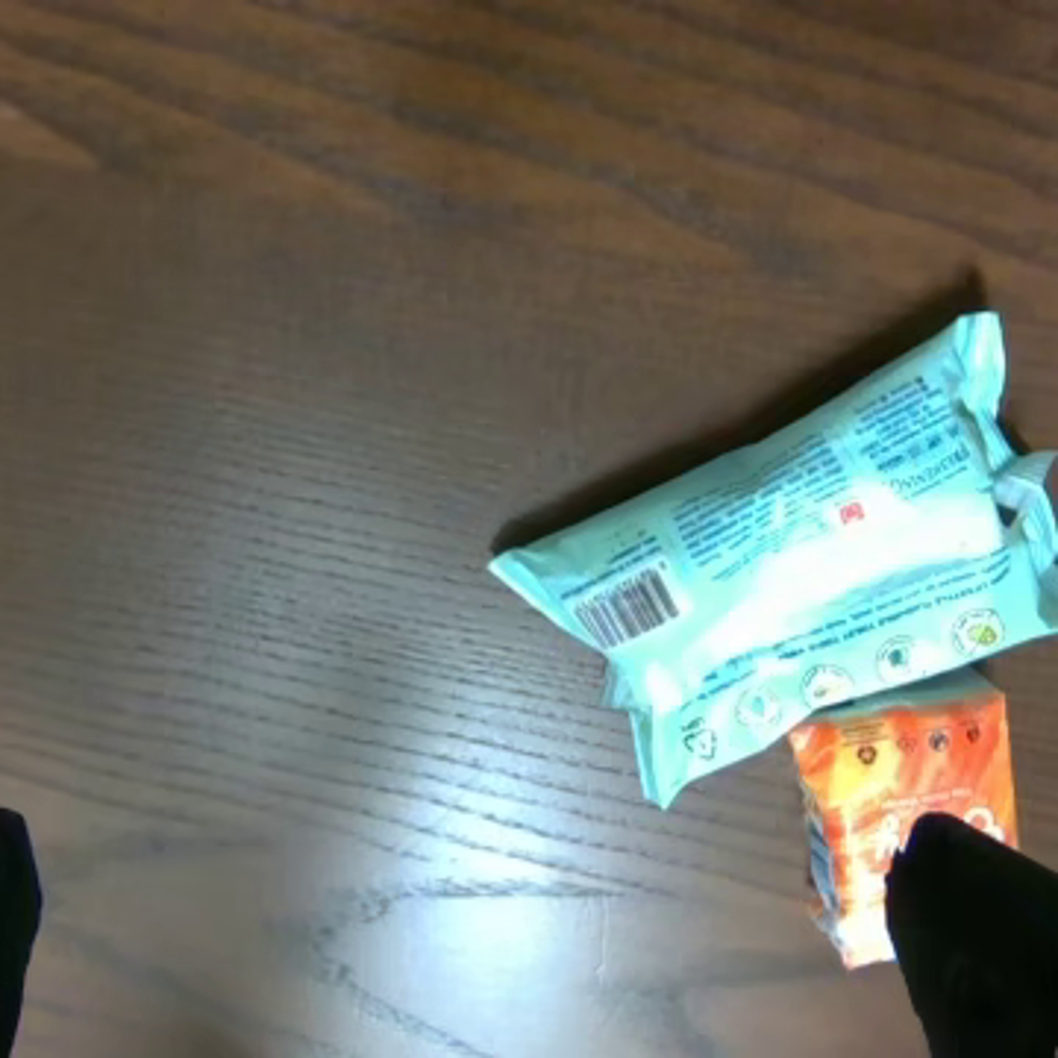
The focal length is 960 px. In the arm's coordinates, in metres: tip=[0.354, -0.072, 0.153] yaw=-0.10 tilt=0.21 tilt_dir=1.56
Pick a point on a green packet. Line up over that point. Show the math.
Green packet: at (830, 568)
Going straight down, the gripper lands at: (462, 503)
Gap right in the picture ≈ 0.088 m
Gap up in the picture ≈ -0.009 m
Picture right, in the arm's axes = (cos(yaw), sin(yaw)) = (cos(-0.10), sin(-0.10)) = (0.995, -0.100)
Picture up, in the arm's axes = (-sin(yaw), cos(yaw)) = (0.100, 0.995)
Move = gap right * picture right + gap up * picture up = 0.088 * (0.995, -0.100) + (-0.009) * (0.100, 0.995) = (0.087, -0.018) m
Goal = tip + move = (0.354, -0.072) + (0.087, -0.018) = (0.441, -0.090) m
Length of the move = sqrt(0.087^2 + (-0.018)^2) = 0.089 m
Lined up before moving (within 0.02 m)? 0.089 >= 0.02, so no
